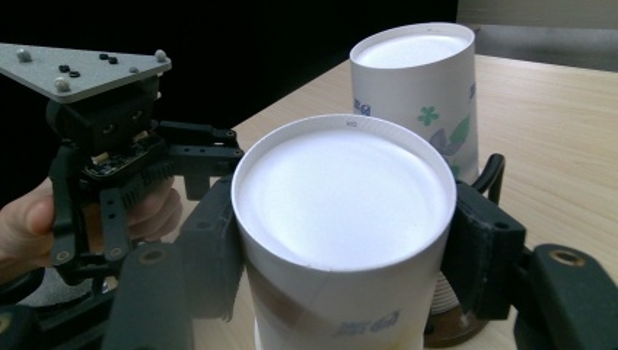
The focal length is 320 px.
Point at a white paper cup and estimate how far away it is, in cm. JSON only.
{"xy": [344, 193], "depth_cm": 8.1}
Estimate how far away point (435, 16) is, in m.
1.22
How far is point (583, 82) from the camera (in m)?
0.38
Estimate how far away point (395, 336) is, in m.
0.08
